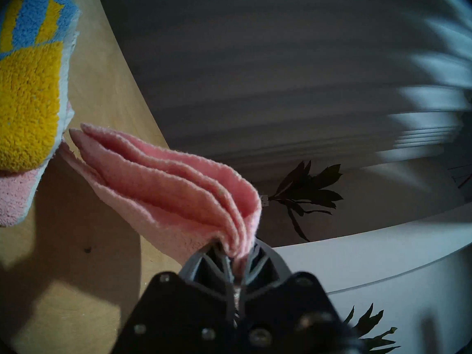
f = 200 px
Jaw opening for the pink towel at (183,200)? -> 6.2 cm
